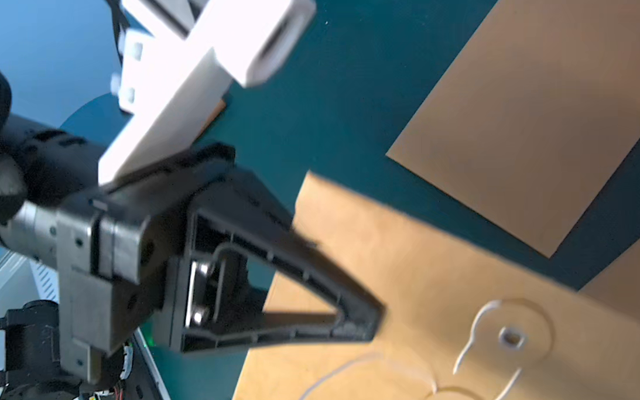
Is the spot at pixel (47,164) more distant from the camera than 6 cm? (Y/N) Y
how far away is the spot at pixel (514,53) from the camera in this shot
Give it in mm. It's 420 mm away.
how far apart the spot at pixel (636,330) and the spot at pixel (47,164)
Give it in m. About 0.206 m.
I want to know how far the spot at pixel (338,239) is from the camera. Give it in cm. Looks like 14.3 cm.
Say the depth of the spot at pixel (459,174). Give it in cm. 39.8 cm.
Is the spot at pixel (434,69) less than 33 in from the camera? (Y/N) Y
